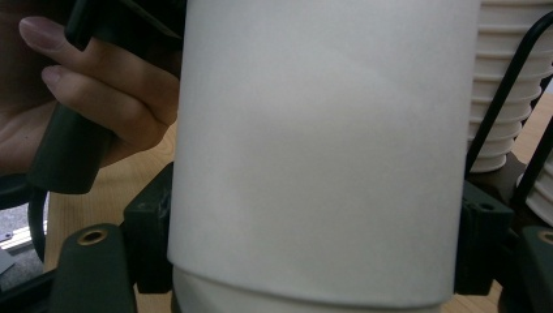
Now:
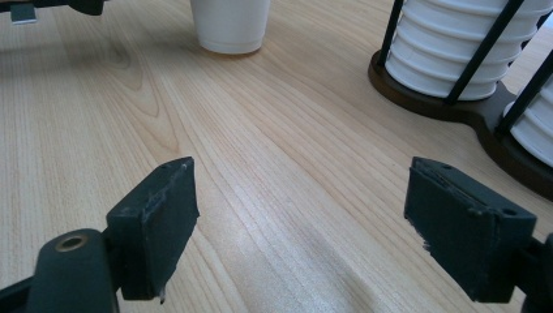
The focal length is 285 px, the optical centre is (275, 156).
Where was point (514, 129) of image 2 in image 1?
[529, 201]
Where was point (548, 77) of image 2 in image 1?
[549, 153]
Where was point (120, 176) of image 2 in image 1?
hidden
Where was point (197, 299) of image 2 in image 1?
out of view
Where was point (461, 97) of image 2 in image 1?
[473, 170]
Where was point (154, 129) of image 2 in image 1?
hidden
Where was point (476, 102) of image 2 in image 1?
[490, 174]
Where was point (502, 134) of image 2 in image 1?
[519, 207]
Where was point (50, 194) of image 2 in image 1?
hidden
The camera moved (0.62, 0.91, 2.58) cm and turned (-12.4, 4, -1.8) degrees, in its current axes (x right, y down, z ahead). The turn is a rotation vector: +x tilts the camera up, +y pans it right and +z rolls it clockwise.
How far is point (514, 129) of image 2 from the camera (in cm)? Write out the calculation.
Same point in image 1: (529, 201)
Lens distortion: small
With the camera's turn undone = (529, 201) rotated by (12.4, -4, 1.8) degrees = (492, 145)
Shift in x = 492 - 514 = -22 px
Pixels from centre = 492 - 275 = 217 px
Depth = (focal length · move right - pixels from centre · move ahead) / shift = (285 · 0.62 - 217 · 2.58) / (-22) = (176.7 - 559.86) / (-22) = -383.16 / (-22) = 17.4 cm
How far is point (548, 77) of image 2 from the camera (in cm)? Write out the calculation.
Same point in image 1: (549, 153)
Lens distortion: small
With the camera's turn undone = (549, 153) rotated by (12.4, -4, 1.8) degrees = (519, 100)
Shift in x = 519 - 548 = -29 px
Pixels from centre = 519 - 275 = 244 px
Depth = (focal length · move right - pixels from centre · move ahead) / shift = (285 · 0.62 - 244 · 2.58) / (-29) = (176.7 - 629.52) / (-29) = -452.82 / (-29) = 15.6 cm
